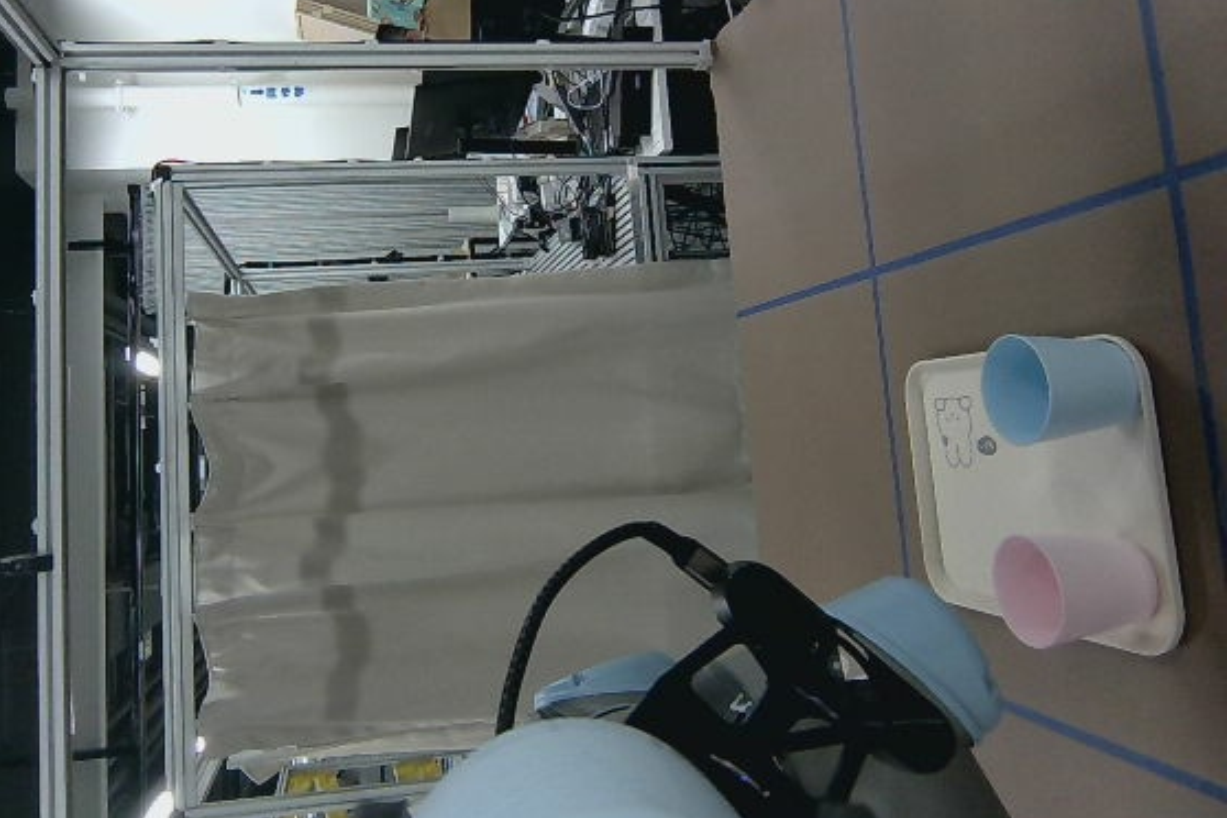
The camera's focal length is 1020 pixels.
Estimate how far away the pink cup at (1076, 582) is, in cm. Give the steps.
Physical size ≈ 6.7 cm
Edge pixels: (1076, 537), (1076, 638)
Size in the image = 638 - 537 = 101 px
Distance from the camera = focal length · physical size / size in the image = 1020 · 6.7 / 101 = 67.7 cm
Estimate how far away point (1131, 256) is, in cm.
70.9
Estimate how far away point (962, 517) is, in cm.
92.1
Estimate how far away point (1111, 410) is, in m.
0.691
